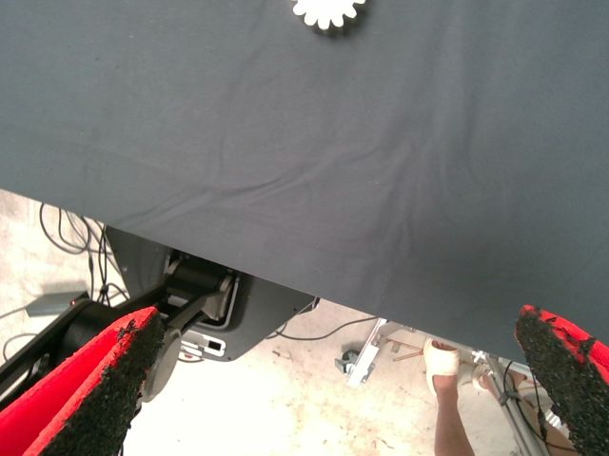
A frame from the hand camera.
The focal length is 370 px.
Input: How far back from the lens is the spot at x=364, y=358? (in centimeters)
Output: The distance from the camera to the spot at x=364, y=358 is 119 cm.
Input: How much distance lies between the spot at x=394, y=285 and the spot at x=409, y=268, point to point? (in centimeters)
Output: The Euclidean distance from the spot at x=394, y=285 to the spot at x=409, y=268 measures 2 cm.
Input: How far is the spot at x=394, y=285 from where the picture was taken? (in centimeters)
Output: The range from the camera to the spot at x=394, y=285 is 33 cm.
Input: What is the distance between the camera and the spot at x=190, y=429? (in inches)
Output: The spot at x=190, y=429 has a depth from the camera of 60 in.
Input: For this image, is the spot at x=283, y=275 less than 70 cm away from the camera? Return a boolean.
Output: true
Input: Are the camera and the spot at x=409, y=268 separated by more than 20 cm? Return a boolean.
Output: true
